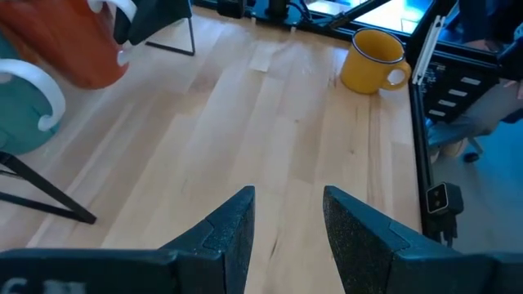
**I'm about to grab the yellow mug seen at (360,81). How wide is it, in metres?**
0.134m.

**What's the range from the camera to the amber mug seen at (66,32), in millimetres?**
240mm.

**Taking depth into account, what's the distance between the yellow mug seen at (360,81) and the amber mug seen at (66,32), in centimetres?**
51.5cm.

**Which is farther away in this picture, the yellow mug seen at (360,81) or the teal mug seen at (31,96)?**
The yellow mug.

